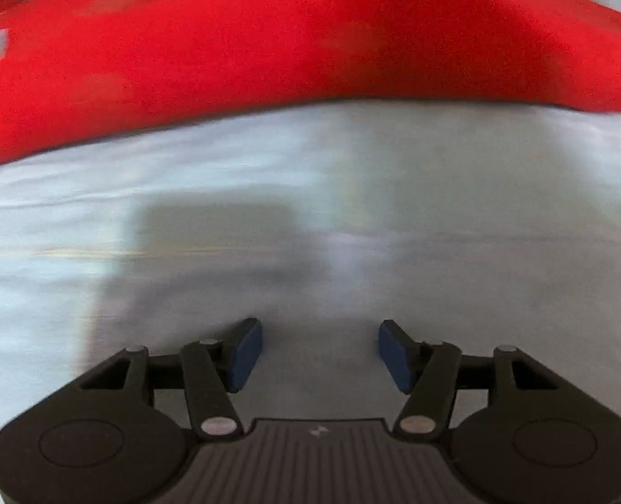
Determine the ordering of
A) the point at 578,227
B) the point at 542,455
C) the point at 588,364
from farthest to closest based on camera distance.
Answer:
the point at 578,227
the point at 588,364
the point at 542,455

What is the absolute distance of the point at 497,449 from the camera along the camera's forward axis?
1.93 inches

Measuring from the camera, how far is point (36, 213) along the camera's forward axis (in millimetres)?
172

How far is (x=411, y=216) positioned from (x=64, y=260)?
20.3cm

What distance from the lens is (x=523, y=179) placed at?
198mm

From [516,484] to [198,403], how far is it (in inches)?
2.68

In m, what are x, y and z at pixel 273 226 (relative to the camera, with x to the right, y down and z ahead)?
(-0.019, -0.013, 0.173)

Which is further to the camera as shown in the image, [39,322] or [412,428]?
[39,322]

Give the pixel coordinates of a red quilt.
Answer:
(322,42)

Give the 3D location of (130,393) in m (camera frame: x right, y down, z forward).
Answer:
(-0.044, 0.035, 0.069)

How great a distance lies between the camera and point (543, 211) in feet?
0.61

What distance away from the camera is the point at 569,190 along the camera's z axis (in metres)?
0.20

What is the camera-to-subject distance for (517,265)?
16.6 centimetres

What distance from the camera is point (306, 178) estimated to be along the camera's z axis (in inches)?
7.36

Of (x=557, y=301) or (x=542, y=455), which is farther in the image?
(x=557, y=301)

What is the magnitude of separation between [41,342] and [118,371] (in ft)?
0.36

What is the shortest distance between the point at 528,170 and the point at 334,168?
0.475ft

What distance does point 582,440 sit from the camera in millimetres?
43
